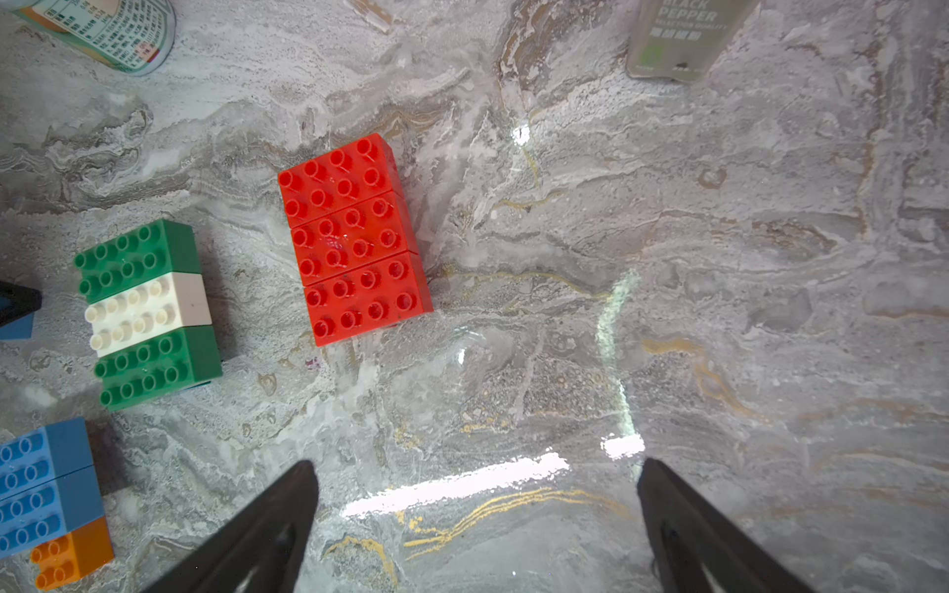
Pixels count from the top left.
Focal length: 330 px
Q: Still short of the bottle at (123, 31) after the jaws advance 490 mm straight ahead?
A: no
Q: What planar nudge makes the fingers point straight at the bottle at (123, 31)? I need it in mm. Count right and up as positive.
A: -242, 133
